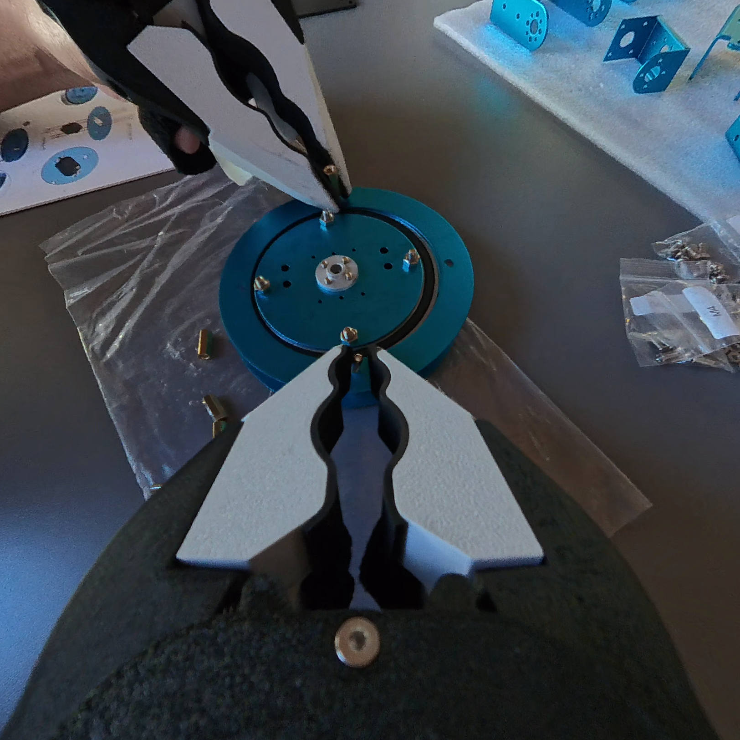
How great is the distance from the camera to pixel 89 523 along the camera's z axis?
155 millimetres

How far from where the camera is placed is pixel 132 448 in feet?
0.555

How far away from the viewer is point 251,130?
0.169m

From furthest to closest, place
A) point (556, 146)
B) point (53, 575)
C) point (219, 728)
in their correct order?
point (556, 146), point (53, 575), point (219, 728)

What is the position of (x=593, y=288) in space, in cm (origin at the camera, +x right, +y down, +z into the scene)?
(11.7, -4.2, 19.6)

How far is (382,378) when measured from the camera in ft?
0.386

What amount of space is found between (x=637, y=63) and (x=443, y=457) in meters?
0.350

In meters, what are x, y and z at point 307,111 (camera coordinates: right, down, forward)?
(-0.029, -0.119, 0.176)

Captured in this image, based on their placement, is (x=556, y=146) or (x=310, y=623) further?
(x=556, y=146)

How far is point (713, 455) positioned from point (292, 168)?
0.224 m

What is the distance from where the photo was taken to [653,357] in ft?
0.575

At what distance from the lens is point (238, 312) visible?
171 millimetres

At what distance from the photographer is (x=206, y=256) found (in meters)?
0.221

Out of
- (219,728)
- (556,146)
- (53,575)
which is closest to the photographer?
(219,728)

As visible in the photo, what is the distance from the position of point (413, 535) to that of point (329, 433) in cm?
4.2

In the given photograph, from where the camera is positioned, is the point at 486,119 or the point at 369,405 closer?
the point at 369,405

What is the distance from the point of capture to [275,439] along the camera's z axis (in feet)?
0.291

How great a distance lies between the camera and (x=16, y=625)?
13.8 centimetres

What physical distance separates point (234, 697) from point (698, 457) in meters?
0.192

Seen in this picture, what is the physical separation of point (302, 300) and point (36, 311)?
164 millimetres

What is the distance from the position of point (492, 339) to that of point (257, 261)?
124 mm

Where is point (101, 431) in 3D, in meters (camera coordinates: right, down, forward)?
(-0.130, 0.030, 0.174)

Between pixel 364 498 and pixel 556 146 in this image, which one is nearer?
pixel 364 498
